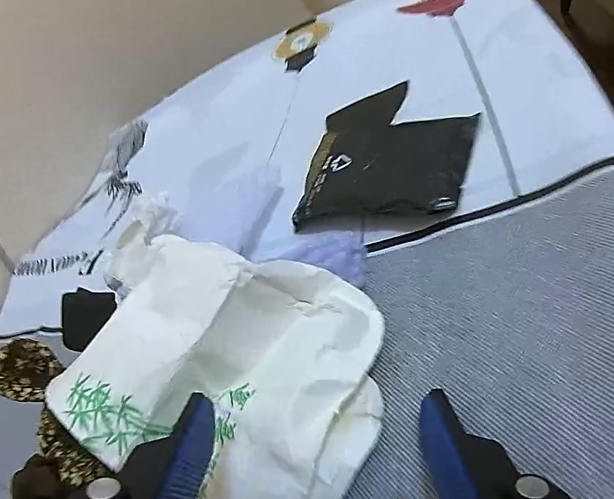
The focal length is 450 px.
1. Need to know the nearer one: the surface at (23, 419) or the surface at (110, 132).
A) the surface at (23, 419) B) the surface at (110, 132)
A
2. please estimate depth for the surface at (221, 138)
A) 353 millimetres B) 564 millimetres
A
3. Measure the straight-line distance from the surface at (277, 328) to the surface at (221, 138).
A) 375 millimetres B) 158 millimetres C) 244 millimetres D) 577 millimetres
C
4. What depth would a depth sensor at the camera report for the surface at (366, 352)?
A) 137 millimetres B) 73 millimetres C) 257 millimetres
A
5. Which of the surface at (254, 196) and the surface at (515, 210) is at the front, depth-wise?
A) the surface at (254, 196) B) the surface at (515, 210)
B
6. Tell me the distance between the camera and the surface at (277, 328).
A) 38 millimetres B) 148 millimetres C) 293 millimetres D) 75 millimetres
B
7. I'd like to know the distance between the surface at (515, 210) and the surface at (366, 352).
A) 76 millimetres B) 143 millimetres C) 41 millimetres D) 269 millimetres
A
